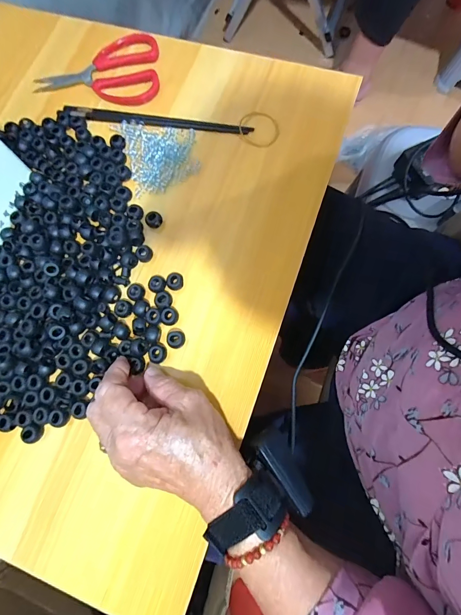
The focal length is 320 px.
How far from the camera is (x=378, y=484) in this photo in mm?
287

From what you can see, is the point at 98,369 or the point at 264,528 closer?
the point at 264,528

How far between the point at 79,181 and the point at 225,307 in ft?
0.732

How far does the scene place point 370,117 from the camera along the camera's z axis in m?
1.036

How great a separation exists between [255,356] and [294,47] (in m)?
1.432

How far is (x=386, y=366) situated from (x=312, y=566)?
17.8cm

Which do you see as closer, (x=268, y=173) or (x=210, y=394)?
(x=210, y=394)

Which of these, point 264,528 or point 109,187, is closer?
point 264,528

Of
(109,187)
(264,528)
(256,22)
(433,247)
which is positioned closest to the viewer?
(264,528)

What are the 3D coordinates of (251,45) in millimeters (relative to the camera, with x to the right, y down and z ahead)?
(78, -989, 1197)

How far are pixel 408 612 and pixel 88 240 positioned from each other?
0.411 metres

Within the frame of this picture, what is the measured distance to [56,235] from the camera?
1.123ft

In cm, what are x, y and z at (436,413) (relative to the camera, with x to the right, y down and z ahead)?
(15.0, 7.7, 23.1)

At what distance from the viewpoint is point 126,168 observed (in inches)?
14.25

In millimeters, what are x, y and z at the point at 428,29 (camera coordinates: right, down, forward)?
(743, -1041, 1191)

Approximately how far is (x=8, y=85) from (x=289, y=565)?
2.110 feet

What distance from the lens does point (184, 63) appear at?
0.413 m

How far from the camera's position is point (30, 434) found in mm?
291

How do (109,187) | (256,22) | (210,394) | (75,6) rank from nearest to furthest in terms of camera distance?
(210,394) < (109,187) < (75,6) < (256,22)

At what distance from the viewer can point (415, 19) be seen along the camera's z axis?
1.149m

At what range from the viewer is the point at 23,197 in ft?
1.182

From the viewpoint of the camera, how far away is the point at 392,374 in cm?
30.2

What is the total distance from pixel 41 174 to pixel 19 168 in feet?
0.069
